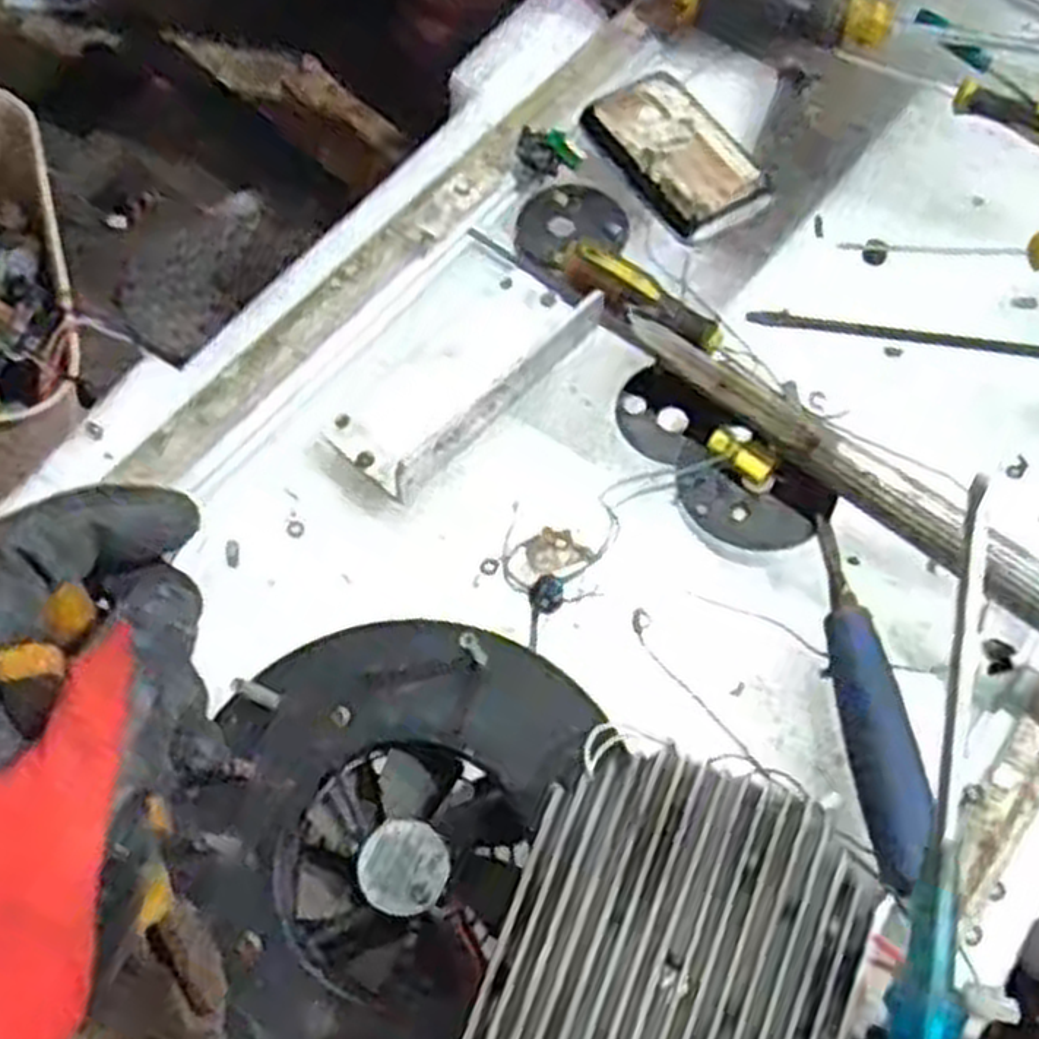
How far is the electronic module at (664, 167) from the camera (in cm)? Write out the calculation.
Edge pixels: (615, 88), (740, 221)
Actual span ≈ 9.3 cm
Span in pixels = √((740 − 615)² + (221 − 88)²) = 183 px
Focal length ≈ 1160 px
Depth = focal length × actual span / span in pixels = 1160 × 9.3 / 183 = 59.0 cm
